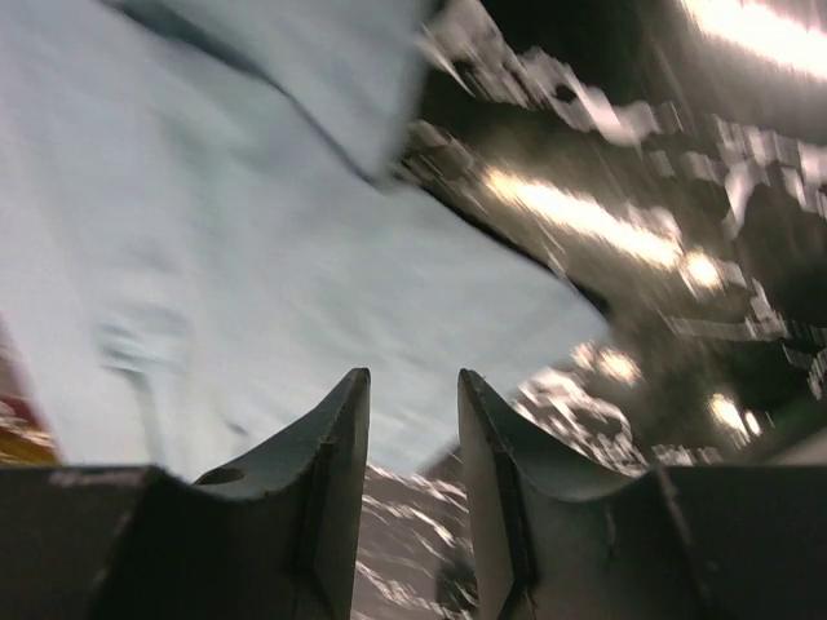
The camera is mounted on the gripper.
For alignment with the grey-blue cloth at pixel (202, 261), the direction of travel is left.
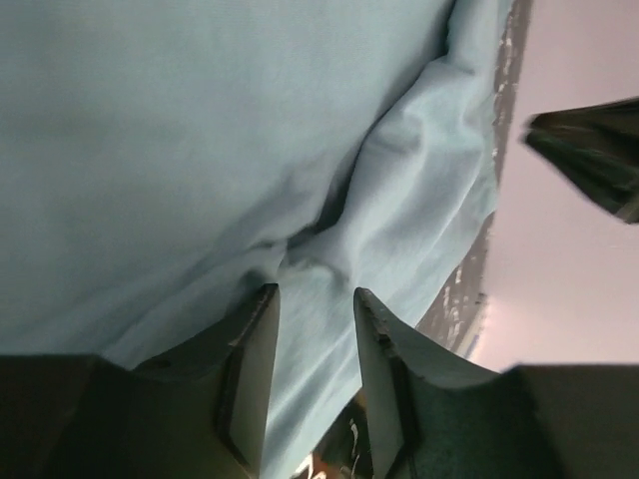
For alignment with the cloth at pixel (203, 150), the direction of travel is left.
